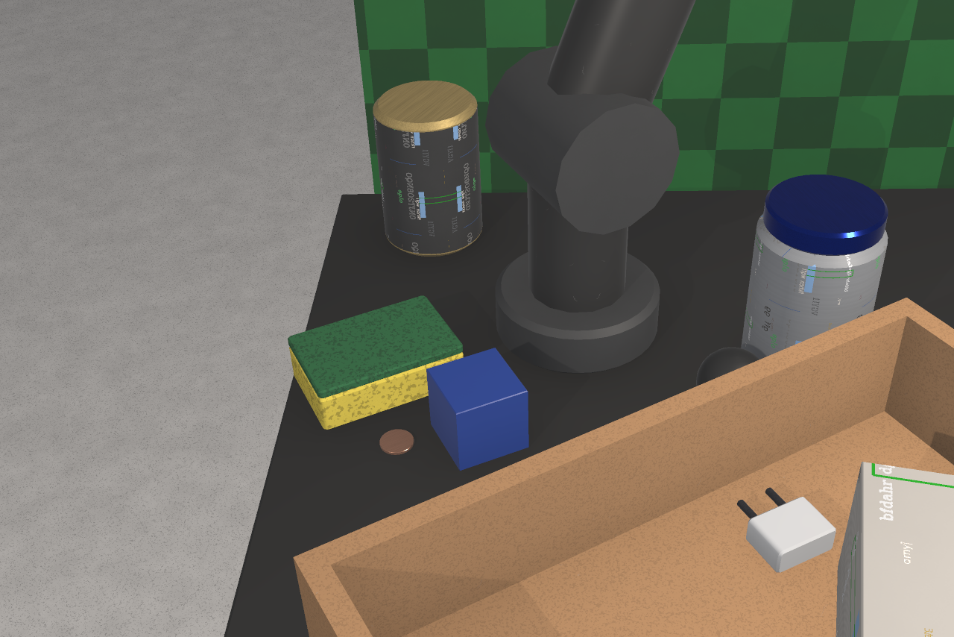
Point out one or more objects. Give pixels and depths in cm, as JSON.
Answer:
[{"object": "charger", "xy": [788, 532], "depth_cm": 59.8}, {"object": "can", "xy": [429, 167], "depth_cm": 80.0}]

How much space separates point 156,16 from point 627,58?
125.55 inches

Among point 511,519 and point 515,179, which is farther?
point 515,179

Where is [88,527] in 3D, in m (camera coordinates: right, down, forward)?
(-0.625, 0.336, 1.847)

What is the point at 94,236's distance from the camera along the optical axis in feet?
8.339

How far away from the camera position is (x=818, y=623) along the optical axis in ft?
1.878

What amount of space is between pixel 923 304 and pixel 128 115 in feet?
8.487

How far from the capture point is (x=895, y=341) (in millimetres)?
658

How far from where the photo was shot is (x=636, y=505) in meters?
0.617

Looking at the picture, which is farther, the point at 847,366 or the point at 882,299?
the point at 882,299

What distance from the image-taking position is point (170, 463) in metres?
1.958

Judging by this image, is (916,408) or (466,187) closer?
(916,408)

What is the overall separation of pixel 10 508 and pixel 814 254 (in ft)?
5.270

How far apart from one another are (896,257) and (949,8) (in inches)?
13.16

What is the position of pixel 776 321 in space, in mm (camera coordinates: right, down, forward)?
(177, 2, 679)

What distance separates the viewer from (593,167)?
0.649m

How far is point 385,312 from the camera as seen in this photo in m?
0.743

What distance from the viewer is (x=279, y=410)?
2056 mm
